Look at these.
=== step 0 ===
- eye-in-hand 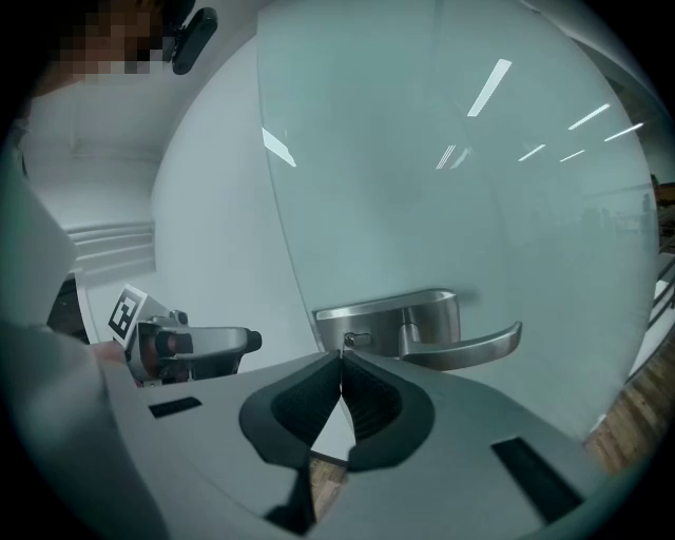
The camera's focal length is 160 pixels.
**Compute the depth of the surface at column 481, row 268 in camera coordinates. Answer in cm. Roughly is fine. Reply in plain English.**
14 centimetres, roughly.

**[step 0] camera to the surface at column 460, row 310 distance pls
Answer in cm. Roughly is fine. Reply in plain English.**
About 16 centimetres from the camera.

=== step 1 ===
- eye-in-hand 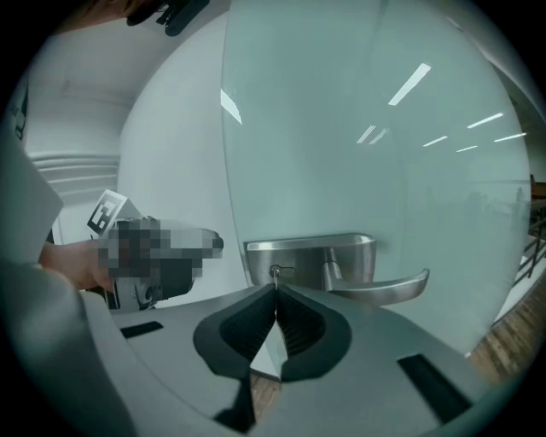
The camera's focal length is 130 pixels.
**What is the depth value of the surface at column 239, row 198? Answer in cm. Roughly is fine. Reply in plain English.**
Roughly 18 centimetres from the viewpoint.

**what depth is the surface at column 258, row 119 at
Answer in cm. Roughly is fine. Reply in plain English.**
Roughly 16 centimetres from the viewpoint.

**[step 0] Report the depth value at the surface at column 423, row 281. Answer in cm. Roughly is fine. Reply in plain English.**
I'd estimate 17 centimetres.

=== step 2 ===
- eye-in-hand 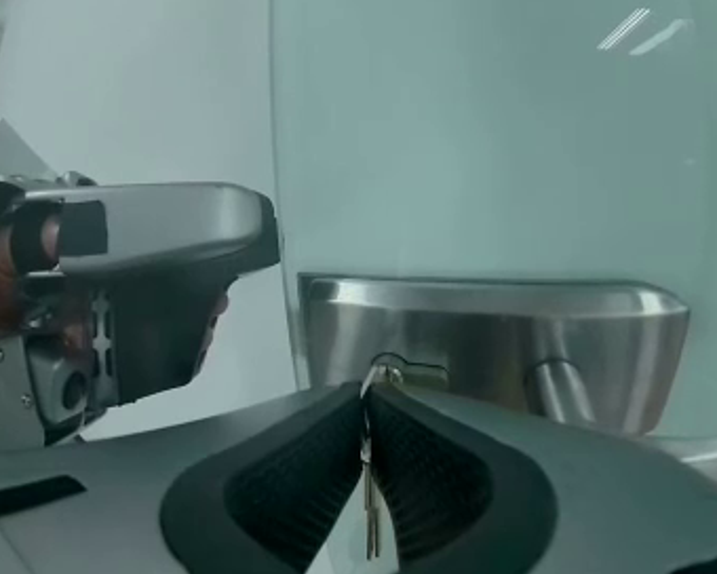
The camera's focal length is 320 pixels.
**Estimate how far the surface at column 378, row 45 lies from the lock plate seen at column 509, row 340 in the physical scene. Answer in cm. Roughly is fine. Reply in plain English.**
Looks like 15 centimetres.

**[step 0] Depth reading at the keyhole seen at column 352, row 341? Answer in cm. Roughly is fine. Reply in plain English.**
The camera is 18 centimetres from the keyhole seen at column 352, row 341.

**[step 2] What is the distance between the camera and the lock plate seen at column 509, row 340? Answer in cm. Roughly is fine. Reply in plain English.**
13 centimetres from the camera.

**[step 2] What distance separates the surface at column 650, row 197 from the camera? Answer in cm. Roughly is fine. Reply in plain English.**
Close to 11 centimetres.

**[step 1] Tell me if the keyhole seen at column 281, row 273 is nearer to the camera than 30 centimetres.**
yes

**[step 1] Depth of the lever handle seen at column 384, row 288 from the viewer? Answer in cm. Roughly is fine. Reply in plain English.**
Its depth is about 9 centimetres.

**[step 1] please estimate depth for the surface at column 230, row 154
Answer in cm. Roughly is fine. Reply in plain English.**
18 centimetres or so.

